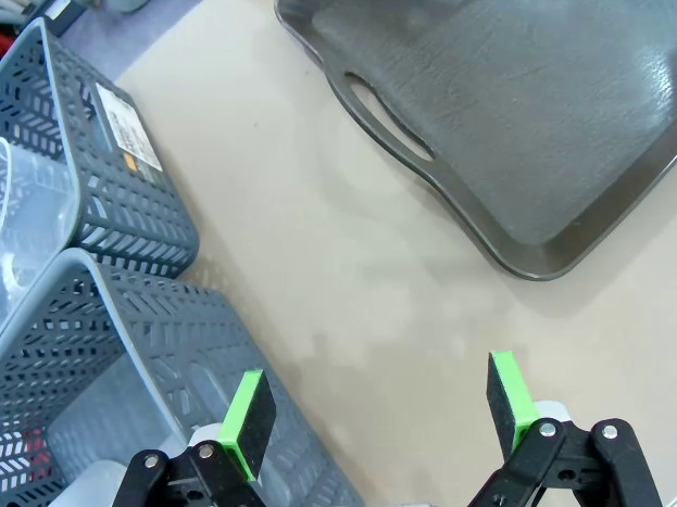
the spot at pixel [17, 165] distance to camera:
7.8 inches
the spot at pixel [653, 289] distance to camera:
8.0 inches
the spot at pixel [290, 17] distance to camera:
10.4 inches
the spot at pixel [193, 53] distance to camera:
12.2 inches
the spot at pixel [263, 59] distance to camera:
11.4 inches
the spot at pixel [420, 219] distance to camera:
9.7 inches
